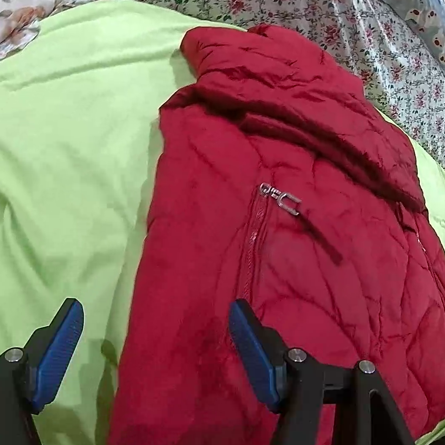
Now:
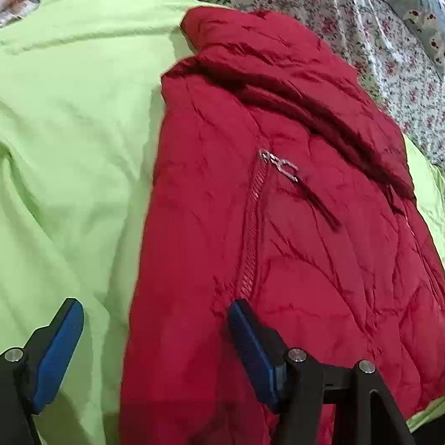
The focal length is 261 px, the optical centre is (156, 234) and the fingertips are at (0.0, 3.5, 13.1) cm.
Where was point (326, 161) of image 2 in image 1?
[331, 188]
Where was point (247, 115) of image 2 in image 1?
[248, 145]
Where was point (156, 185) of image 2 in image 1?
[151, 229]
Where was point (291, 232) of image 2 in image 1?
[290, 272]
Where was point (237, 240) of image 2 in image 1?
[230, 288]
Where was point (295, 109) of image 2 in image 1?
[298, 134]
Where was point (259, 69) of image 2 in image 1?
[258, 95]
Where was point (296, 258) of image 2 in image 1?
[295, 298]
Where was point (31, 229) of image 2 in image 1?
[30, 280]
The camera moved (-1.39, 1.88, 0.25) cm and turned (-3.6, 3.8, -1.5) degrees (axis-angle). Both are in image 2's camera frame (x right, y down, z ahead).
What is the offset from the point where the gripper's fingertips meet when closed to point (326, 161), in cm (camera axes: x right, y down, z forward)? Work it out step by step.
Same point in image 1: (331, 188)
Lens distortion: too large to triangulate
Estimated depth: about 21.7 cm
Right of the camera: about 17.4 cm
Down from the camera: about -7.4 cm
From the fingertips = (right, down, depth) - fingertips = (17.4, -7.4, 21.7) - (0.0, 3.5, 13.1) = (17.4, -10.9, 8.6) cm
Would the fingertips close on that exact spot? no
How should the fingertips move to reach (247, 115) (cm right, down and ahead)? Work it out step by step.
Same point in image 1: (248, 145)
Lens distortion: too large to triangulate
Estimated depth: about 21.0 cm
Right of the camera: about 8.4 cm
Down from the camera: about -10.9 cm
From the fingertips = (right, down, depth) - fingertips = (8.4, -10.9, 21.0) - (0.0, 3.5, 13.1) = (8.4, -14.4, 7.9) cm
Would the fingertips close on that exact spot? no
